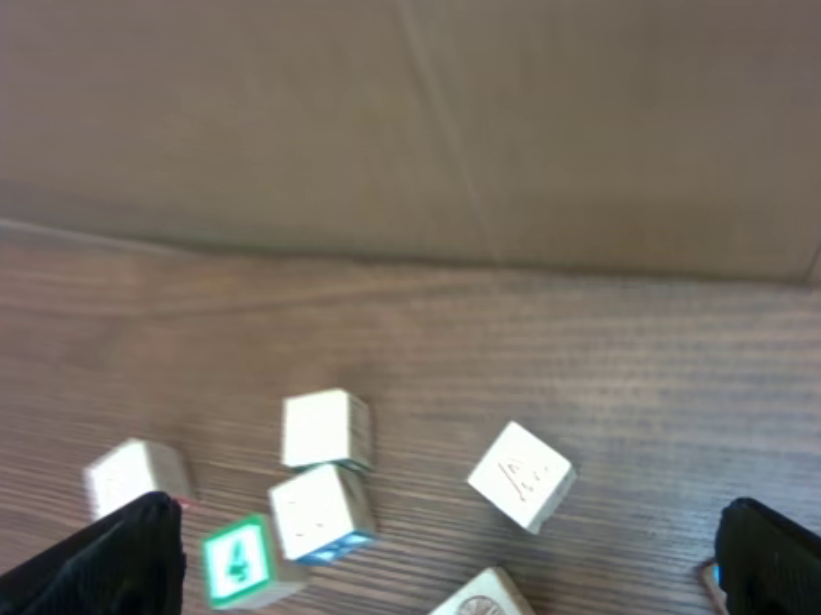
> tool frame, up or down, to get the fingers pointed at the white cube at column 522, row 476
down
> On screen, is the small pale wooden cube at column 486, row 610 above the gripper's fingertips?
no
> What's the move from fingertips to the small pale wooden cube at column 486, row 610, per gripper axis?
right by 0.008 m, down by 0.112 m and forward by 0.073 m
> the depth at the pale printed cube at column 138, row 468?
0.269 m
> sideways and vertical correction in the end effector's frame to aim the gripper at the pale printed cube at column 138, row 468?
left by 0.152 m and down by 0.107 m
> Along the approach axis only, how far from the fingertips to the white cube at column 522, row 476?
0.107 m
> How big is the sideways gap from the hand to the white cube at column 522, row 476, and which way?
right by 0.022 m
